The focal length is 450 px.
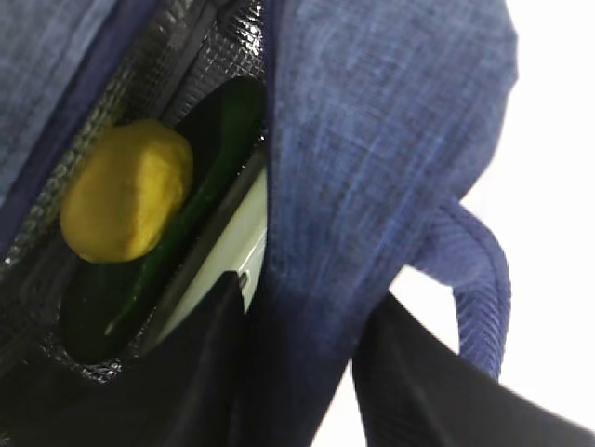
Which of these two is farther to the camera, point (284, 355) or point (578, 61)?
point (578, 61)

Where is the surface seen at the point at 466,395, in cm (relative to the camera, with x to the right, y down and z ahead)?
(2.4, 2.7, 6.7)

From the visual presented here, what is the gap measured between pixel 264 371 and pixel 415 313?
0.201m

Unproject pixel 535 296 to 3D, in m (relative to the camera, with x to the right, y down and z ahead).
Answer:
(0.143, 0.054, 0.279)

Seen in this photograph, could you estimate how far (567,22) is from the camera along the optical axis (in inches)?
10.64

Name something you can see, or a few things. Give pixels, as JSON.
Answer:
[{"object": "dark green cucumber", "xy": [218, 140]}, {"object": "yellow lemon", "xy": [125, 191]}, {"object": "lunch box", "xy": [233, 246]}]

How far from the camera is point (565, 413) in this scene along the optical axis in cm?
28.2

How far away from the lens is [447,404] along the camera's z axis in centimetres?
6.4

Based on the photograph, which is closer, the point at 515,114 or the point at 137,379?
the point at 137,379

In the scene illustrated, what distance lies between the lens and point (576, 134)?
0.896 ft

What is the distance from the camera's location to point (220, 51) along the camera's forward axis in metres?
0.271

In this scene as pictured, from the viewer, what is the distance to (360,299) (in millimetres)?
93

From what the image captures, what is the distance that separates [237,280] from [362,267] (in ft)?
0.108

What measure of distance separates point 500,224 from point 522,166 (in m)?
0.037

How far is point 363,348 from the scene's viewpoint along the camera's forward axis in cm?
9.9

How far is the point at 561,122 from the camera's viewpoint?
27.3cm

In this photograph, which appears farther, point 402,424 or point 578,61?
point 578,61
